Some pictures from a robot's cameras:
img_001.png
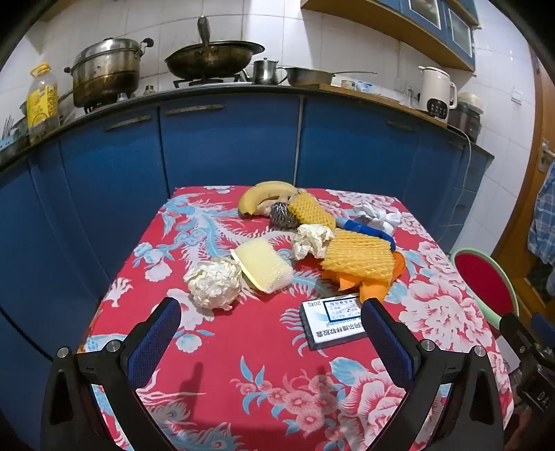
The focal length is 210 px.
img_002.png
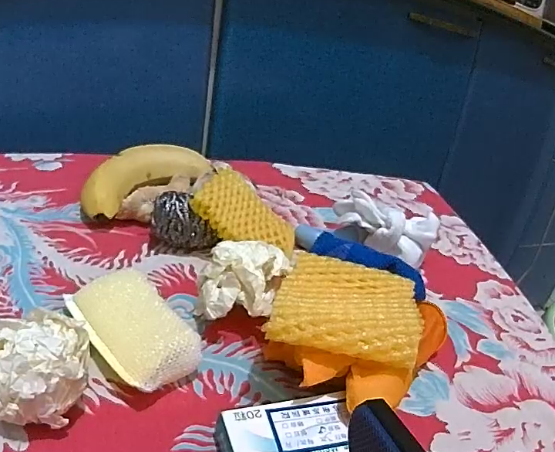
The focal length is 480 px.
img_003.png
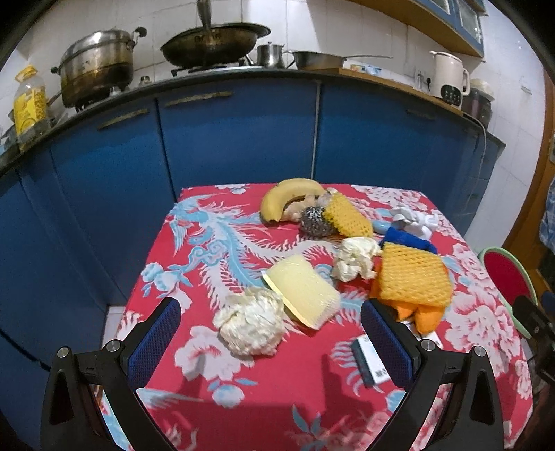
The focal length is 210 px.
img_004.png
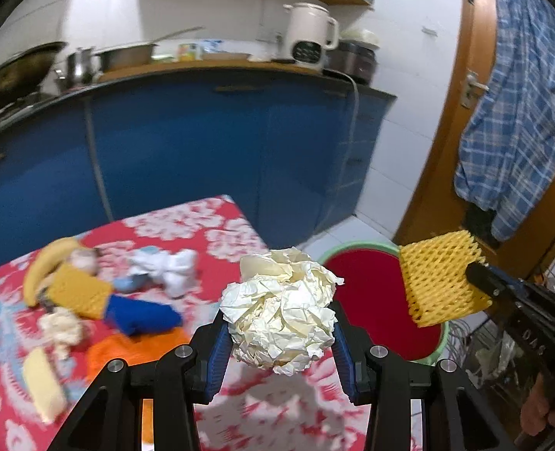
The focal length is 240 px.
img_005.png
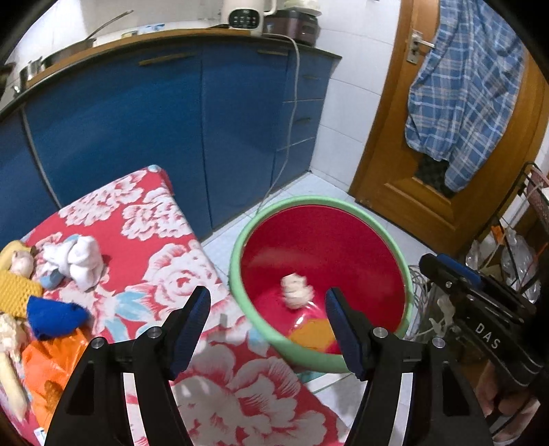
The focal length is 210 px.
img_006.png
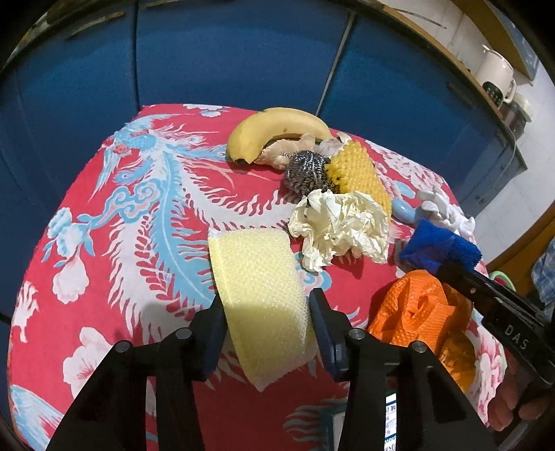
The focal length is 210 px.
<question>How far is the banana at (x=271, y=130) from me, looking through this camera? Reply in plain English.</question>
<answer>It's roughly 209 millimeters from the lens.</answer>
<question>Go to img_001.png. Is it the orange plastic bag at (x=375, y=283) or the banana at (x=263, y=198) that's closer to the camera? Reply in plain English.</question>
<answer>I'd say the orange plastic bag.</answer>
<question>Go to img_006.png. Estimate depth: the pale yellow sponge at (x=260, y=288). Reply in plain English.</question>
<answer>Estimated at 112 millimeters.</answer>
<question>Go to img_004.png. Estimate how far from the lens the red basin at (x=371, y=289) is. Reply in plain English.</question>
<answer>Maybe 449 millimeters.</answer>
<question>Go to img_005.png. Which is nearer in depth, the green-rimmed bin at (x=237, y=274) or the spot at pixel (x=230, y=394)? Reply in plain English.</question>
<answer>The spot at pixel (x=230, y=394) is closer to the camera.</answer>
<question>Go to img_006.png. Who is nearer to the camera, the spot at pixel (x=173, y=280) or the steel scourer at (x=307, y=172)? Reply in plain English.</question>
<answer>The spot at pixel (x=173, y=280) sits closer.</answer>
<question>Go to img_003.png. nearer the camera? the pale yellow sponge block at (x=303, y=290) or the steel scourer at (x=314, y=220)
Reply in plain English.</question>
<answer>The pale yellow sponge block sits closer.</answer>
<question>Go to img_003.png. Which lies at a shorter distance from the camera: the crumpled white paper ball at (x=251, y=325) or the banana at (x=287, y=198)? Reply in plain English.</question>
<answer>The crumpled white paper ball sits closer.</answer>
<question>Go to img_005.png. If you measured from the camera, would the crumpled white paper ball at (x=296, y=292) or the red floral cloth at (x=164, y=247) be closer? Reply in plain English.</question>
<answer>I'd say the red floral cloth.</answer>
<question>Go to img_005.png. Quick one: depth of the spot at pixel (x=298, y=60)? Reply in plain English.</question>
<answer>It's 570 millimeters away.</answer>
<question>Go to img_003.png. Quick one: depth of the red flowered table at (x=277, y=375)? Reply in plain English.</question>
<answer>The camera is 162 millimeters from the red flowered table at (x=277, y=375).</answer>
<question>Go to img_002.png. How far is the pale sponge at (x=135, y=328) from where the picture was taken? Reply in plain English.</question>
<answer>It's 248 millimeters away.</answer>
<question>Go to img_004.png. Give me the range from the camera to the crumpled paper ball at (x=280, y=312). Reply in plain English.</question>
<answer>95 millimeters or so.</answer>
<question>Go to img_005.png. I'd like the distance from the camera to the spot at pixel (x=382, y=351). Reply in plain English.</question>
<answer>The camera is 61 millimeters from the spot at pixel (x=382, y=351).</answer>
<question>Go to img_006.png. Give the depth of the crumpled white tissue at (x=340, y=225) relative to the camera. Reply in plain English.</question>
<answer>Estimated at 132 millimeters.</answer>
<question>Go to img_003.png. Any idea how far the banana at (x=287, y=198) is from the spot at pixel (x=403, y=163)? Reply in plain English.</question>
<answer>Roughly 511 millimeters in a straight line.</answer>
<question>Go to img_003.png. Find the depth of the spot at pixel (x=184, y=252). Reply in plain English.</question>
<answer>About 283 millimeters from the camera.</answer>
